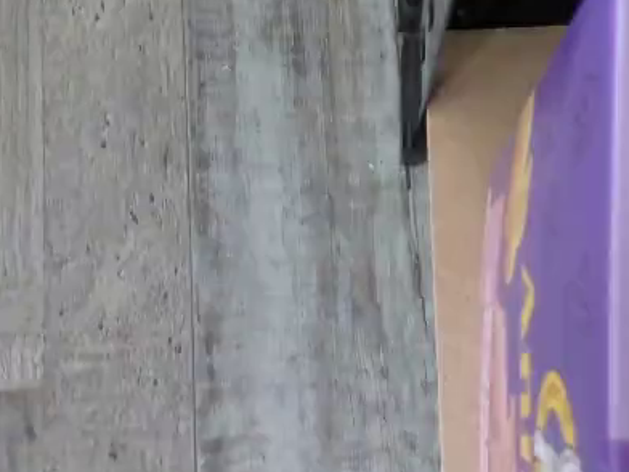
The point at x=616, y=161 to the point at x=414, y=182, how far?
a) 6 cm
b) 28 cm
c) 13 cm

b

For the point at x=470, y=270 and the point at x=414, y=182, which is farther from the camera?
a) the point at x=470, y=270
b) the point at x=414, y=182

b

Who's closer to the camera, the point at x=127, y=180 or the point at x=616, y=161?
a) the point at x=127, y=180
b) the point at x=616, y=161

b

